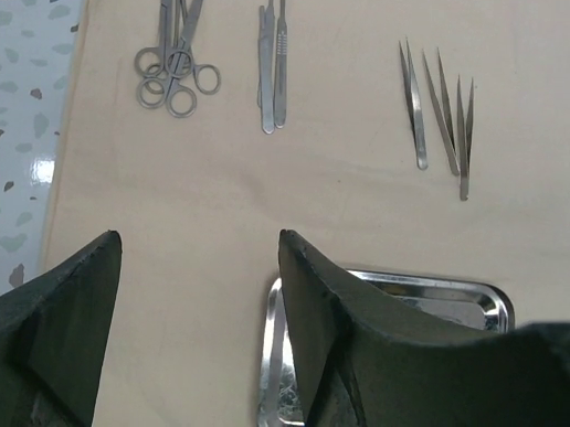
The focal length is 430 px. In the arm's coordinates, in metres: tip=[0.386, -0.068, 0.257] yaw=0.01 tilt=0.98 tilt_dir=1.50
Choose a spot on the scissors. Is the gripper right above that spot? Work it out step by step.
Scissors: pixel (173, 62)
Going straight down, the gripper lands at: (177, 227)
Gap right in the picture ~ -0.006 m
Gap up in the picture ~ 0.153 m
Picture right, in the arm's axes = (cos(yaw), sin(yaw)) = (cos(0.01), sin(0.01)) = (1.000, 0.010)
Picture up, in the arm's axes = (-sin(yaw), cos(yaw)) = (-0.010, 1.000)
Move = gap right * picture right + gap up * picture up = -0.006 * (1.000, 0.010) + 0.153 * (-0.010, 1.000) = (-0.008, 0.153) m
Target = tip + move = (0.386, -0.068) + (-0.008, 0.153) = (0.378, 0.085) m
Length of the move = sqrt((-0.008)**2 + 0.153**2) = 0.153 m
Lined up (within 0.02 m)? 0.153 >= 0.02, so no
